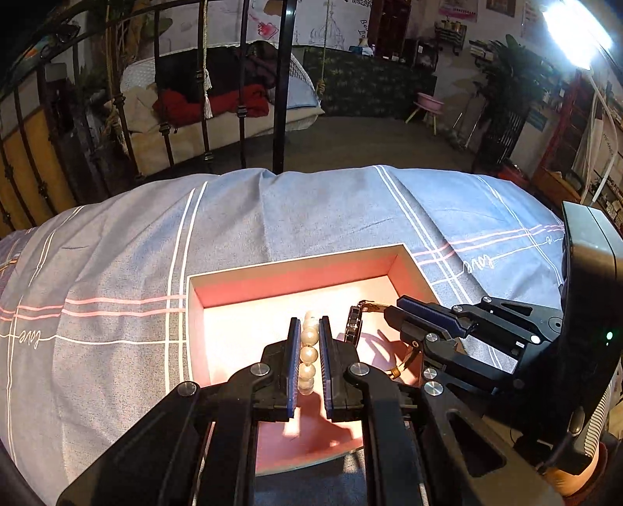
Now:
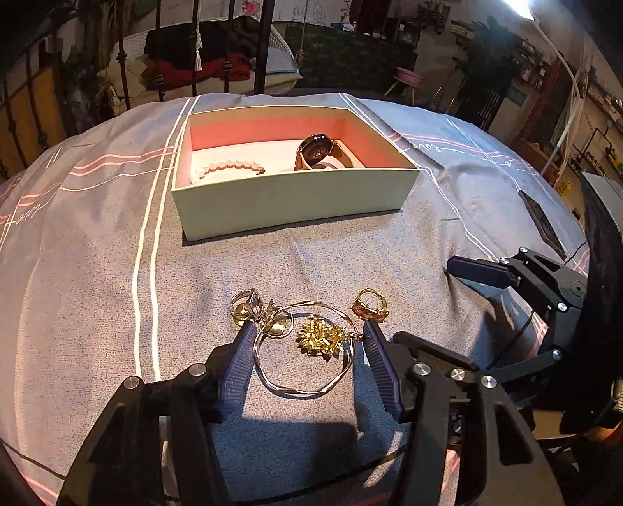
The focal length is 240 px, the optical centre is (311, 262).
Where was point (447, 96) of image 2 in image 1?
[467, 122]
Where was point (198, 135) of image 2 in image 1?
[206, 292]
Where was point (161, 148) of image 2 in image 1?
[163, 294]
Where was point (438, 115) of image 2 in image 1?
[480, 181]
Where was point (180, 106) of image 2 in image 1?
[183, 202]
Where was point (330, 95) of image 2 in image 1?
[367, 174]
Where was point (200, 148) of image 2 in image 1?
[212, 306]
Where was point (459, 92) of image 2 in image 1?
[480, 119]
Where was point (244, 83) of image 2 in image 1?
[262, 120]
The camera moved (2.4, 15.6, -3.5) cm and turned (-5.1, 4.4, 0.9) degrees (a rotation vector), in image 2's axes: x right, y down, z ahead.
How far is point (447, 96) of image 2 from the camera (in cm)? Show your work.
Match in image 1: (467, 122)
Lens distortion: too large to triangulate
Estimated depth: about 199.2 cm
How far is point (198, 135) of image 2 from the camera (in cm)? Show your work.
Match in image 1: (206, 292)
Lens distortion: too large to triangulate
Estimated depth: about 22.2 cm
